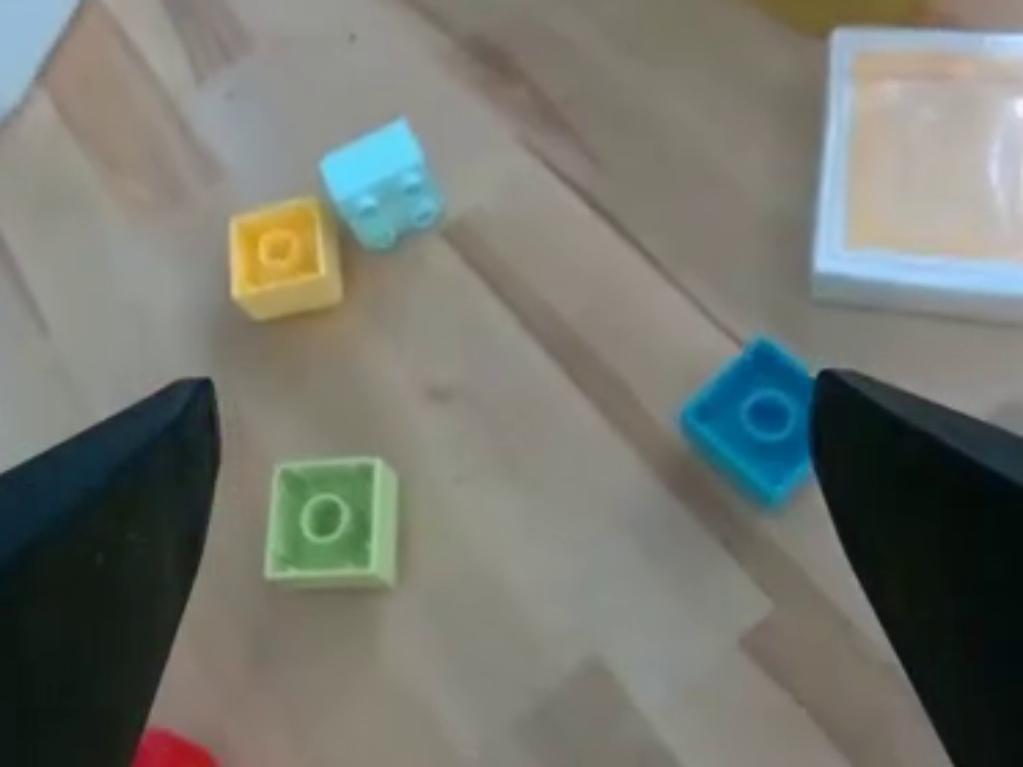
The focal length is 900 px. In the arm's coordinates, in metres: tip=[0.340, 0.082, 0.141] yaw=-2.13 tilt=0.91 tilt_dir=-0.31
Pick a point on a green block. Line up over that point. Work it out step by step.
Green block: at (331, 523)
Spot straight below the gripper: (661, 611)
Gap right in the picture ≈ -0.087 m
Gap up in the picture ≈ 0.024 m
Picture right, in the arm's axes = (cos(yaw), sin(yaw)) = (cos(-2.13), sin(-2.13)) = (-0.531, -0.848)
Picture up, in the arm's axes = (-sin(yaw), cos(yaw)) = (0.848, -0.531)
Move = gap right × picture right + gap up × picture up = -0.087 × (-0.531, -0.848) + 0.024 × (0.848, -0.531) = (0.067, 0.061) m
Target = tip + move = (0.340, 0.082) + (0.067, 0.061) = (0.407, 0.143) m
Length of the move = √(0.067² + 0.061²) = 0.091 m
Already lined up (within 0.02 m)? 0.091 ≥ 0.02, so no
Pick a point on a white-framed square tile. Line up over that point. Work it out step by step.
White-framed square tile: at (950, 166)
Spot straight below the gripper: (661, 611)
Gap right in the picture ≈ 0.096 m
Gap up in the picture ≈ 0.114 m
Picture right, in the arm's axes = (cos(yaw), sin(yaw)) = (cos(-2.13), sin(-2.13)) = (-0.531, -0.848)
Picture up, in the arm's axes = (-sin(yaw), cos(yaw)) = (0.848, -0.531)
Move = gap right × picture right + gap up × picture up = 0.096 × (-0.531, -0.848) + 0.114 × (0.848, -0.531) = (0.046, -0.142) m
Target = tip + move = (0.340, 0.082) + (0.046, -0.142) = (0.386, -0.060) m
Length of the move = √(0.046² + (-0.142)²) = 0.149 m
Already lined up (within 0.02 m)? 0.149 ≥ 0.02, so no
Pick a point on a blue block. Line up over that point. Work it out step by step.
Blue block: at (754, 421)
Spot straight below the gripper: (661, 611)
Gap right in the picture ≈ 0.031 m
Gap up in the picture ≈ 0.043 m
Picture right, in the arm's axes = (cos(yaw), sin(yaw)) = (cos(-2.13), sin(-2.13)) = (-0.531, -0.848)
Picture up, in the arm's axes = (-sin(yaw), cos(yaw)) = (0.848, -0.531)
Move = gap right × picture right + gap up × picture up = 0.031 × (-0.531, -0.848) + 0.043 × (0.848, -0.531) = (0.020, -0.049) m
Target = tip + move = (0.340, 0.082) + (0.020, -0.049) = (0.360, 0.033) m
Length of the move = √(0.020² + (-0.049)²) = 0.053 m
Already lined up (within 0.02 m)? 0.053 ≥ 0.02, so no
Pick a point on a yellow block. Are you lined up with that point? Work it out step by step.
Yellow block: at (281, 257)
Spot straight below the gripper: (661, 611)
Gap right in the picture ≈ -0.109 m
Gap up in the picture ≈ 0.112 m
Picture right, in the arm's axes = (cos(yaw), sin(yaw)) = (cos(-2.13), sin(-2.13)) = (-0.531, -0.848)
Picture up, in the arm's axes = (-sin(yaw), cos(yaw)) = (0.848, -0.531)
Move = gap right × picture right + gap up × picture up = -0.109 × (-0.531, -0.848) + 0.112 × (0.848, -0.531) = (0.153, 0.033) m
Target = tip + move = (0.340, 0.082) + (0.153, 0.033) = (0.493, 0.115) m
Length of the move = √(0.153² + 0.033²) = 0.157 m
Lined up (within 0.02 m)? 0.157 ≥ 0.02, so no
